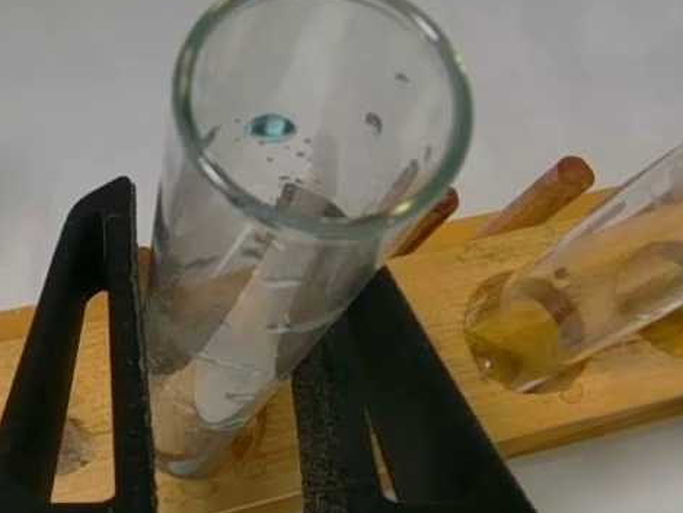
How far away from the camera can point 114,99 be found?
0.267 m

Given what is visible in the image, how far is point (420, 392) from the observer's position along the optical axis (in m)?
0.097

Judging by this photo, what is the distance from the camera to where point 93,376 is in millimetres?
149

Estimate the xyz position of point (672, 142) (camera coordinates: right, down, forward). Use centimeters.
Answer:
(9.7, -3.5, 31.2)

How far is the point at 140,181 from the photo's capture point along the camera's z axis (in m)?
0.260

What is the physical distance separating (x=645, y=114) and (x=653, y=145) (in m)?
0.011

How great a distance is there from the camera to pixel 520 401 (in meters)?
0.168

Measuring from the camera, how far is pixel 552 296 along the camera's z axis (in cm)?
16.7

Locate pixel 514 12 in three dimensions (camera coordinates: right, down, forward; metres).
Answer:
(0.053, -0.077, 0.316)

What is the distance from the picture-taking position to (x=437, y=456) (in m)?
0.092

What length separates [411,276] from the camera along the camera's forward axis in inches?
6.71

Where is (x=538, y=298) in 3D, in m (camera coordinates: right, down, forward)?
(0.032, 0.007, 0.169)

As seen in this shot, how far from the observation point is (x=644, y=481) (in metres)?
0.269
